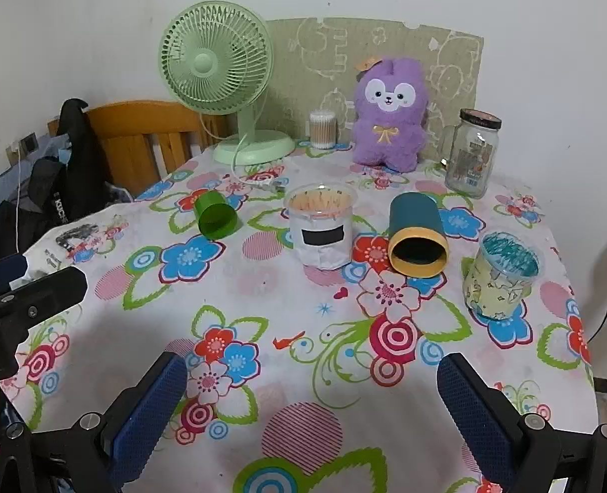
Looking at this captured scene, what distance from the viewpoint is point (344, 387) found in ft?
0.75

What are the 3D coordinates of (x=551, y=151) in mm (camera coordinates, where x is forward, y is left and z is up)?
(465, -512, 210)

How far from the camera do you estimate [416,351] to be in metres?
0.25

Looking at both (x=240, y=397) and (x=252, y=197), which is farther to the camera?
(x=252, y=197)

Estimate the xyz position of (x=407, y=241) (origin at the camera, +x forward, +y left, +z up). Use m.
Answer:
(0.355, -0.124, 0.007)

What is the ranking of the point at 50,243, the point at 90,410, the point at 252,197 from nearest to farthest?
1. the point at 90,410
2. the point at 252,197
3. the point at 50,243

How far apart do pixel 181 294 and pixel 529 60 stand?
27.57 inches

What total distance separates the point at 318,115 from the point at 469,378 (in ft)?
1.97

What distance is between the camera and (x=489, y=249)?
273 mm

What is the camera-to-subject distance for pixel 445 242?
0.29 meters

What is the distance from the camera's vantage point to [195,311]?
0.977 feet

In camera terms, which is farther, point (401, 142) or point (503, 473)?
point (401, 142)

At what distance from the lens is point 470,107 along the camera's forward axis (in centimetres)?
50.0

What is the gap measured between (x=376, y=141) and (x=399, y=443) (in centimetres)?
47.2

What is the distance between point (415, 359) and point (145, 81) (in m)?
0.93

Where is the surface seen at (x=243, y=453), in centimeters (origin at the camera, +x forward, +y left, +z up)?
(18.6, 4.6, -15.1)

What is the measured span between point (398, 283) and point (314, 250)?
3.85 inches

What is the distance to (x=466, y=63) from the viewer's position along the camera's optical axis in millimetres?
451

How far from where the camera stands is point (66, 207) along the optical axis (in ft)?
2.58

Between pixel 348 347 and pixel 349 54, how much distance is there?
0.56m

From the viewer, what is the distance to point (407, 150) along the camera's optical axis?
0.51 m

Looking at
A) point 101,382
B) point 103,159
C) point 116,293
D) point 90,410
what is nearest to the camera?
point 90,410

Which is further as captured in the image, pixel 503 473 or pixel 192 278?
pixel 192 278
